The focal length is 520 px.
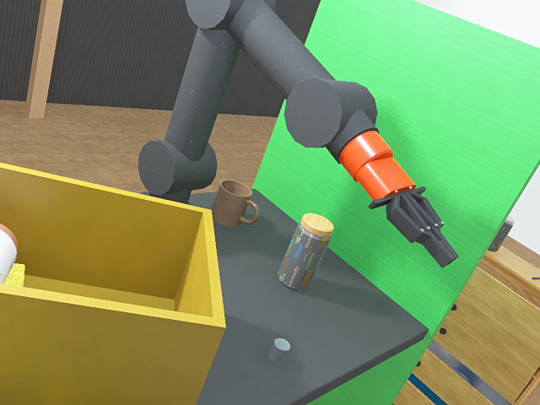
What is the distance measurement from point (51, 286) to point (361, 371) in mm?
516

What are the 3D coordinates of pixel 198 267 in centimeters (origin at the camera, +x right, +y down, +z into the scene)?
(-9.7, 8.9, 70.9)

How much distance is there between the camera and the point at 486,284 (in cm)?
185.4

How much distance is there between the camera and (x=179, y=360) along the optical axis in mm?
574

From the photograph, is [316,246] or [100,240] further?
[316,246]

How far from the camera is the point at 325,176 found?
118.1cm

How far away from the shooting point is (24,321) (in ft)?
1.695

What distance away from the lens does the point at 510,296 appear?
1.798m

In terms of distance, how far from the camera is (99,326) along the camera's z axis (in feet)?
1.752

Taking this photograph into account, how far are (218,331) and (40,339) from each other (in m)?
0.180

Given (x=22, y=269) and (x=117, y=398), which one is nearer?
(x=117, y=398)

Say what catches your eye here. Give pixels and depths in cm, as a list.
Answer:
- mug (233, 204): 109.2 cm
- cylinder (279, 350): 78.3 cm
- jar (305, 251): 94.5 cm

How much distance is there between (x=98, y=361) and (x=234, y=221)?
58.4 centimetres

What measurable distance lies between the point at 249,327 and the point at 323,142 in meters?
0.326

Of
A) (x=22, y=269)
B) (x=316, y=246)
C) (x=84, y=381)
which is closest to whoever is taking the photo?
(x=84, y=381)

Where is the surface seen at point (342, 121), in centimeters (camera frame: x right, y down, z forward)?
(10.4, -11.4, 73.6)

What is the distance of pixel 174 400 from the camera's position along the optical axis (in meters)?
0.602

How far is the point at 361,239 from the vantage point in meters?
1.125
